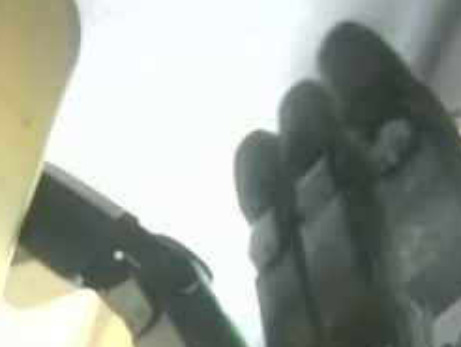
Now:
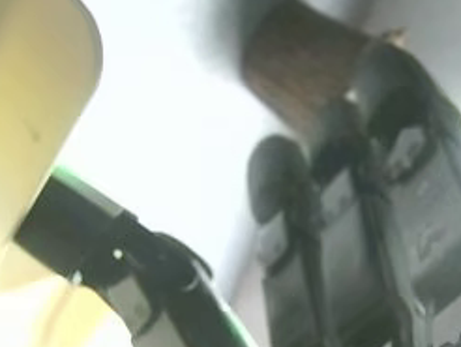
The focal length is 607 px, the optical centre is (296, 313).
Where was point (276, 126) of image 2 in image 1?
hidden
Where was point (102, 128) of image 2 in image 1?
[215, 199]
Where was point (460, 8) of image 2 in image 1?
out of view
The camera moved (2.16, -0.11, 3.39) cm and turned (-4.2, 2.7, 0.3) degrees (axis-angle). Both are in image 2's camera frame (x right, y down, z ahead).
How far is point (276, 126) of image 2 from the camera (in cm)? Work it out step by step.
Match in image 1: hidden, so can't triangulate
Depth by eye ~ 31.6 cm
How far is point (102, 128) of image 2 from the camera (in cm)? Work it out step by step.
Match in image 1: (215, 199)
Lens distortion: small
With the camera's turn undone = (215, 199) rotated by (4.2, -2.7, -0.3) degrees = (183, 152)
Shift in x = 183 - 102 = 81 px
Pixels from centre = 183 - 296 = -113 px
Depth = (focal length * move right - pixels from centre * move ahead) / shift = (607 * 2.16 - (-113) * 3.39) / 81 = (1311.12 - (-383.07)) / 81 = 1694.19 / 81 = 20.9 cm
